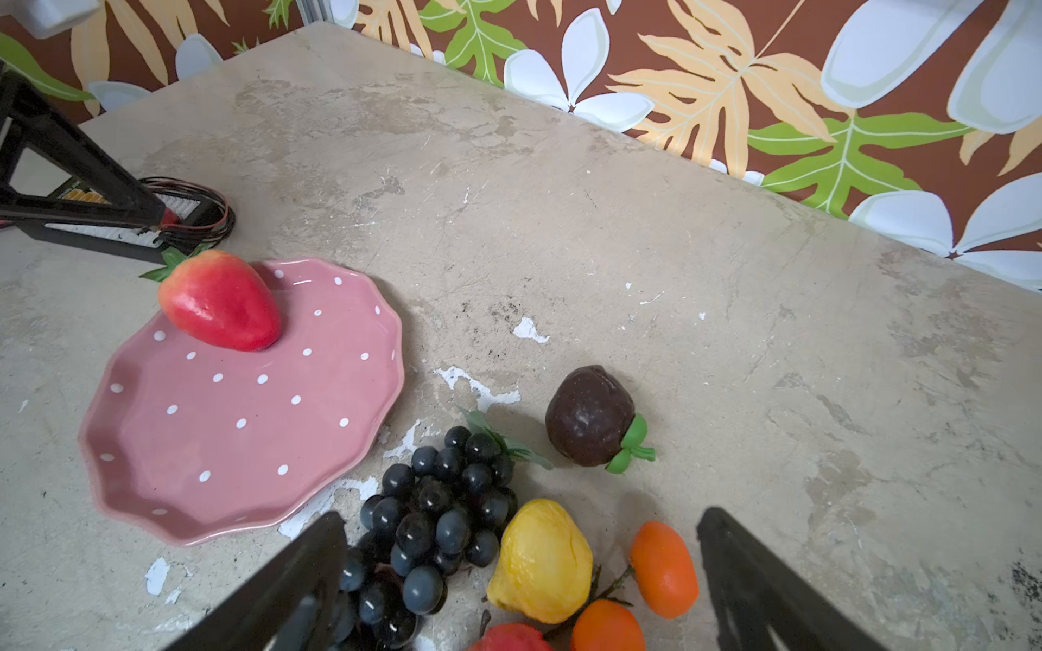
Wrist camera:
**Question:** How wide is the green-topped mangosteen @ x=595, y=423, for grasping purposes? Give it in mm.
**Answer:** 57 mm

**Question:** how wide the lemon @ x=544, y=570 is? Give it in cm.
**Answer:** 4.8 cm

